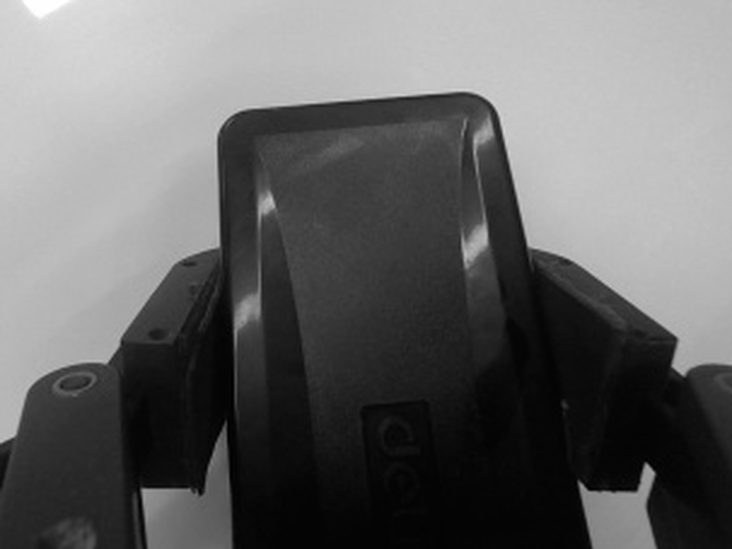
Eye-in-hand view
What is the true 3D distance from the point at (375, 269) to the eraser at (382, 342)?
1.1cm
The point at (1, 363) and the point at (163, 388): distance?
8.2cm
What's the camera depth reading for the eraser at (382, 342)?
7.8cm
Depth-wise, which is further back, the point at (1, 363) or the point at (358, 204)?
The point at (1, 363)
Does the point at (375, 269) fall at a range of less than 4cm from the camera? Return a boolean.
False
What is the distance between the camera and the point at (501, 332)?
8.1cm
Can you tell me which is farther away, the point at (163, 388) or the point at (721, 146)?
The point at (721, 146)
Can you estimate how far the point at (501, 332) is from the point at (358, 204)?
3.0cm
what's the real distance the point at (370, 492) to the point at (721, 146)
14.6cm
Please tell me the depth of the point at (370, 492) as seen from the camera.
7.2cm
